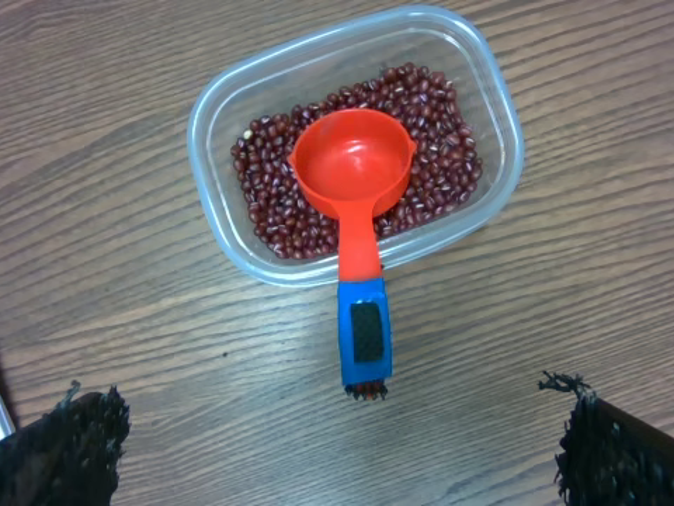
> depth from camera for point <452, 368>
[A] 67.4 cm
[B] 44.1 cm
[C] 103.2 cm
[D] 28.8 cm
[D]
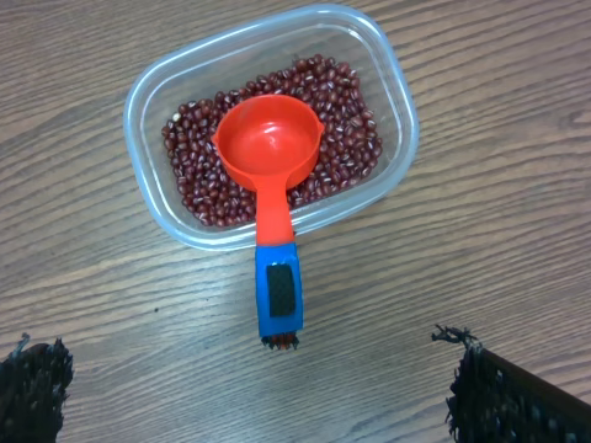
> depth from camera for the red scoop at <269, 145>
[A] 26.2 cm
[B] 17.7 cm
[A]
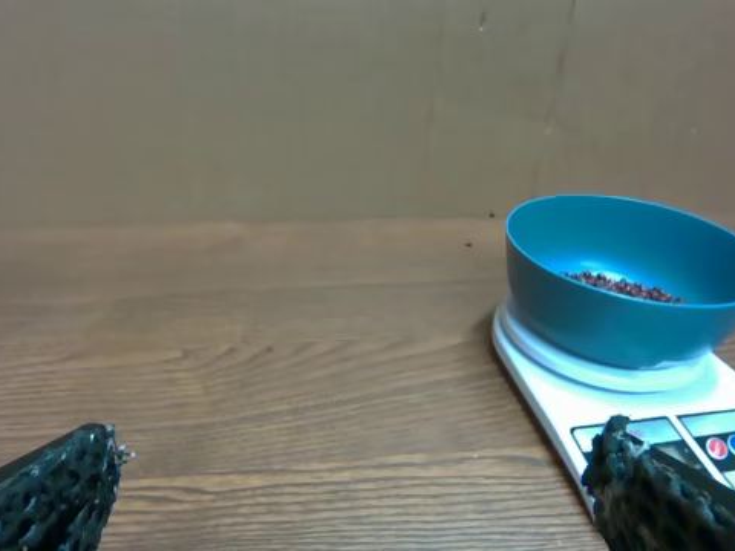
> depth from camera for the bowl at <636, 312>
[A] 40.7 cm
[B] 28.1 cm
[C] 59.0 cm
[B]
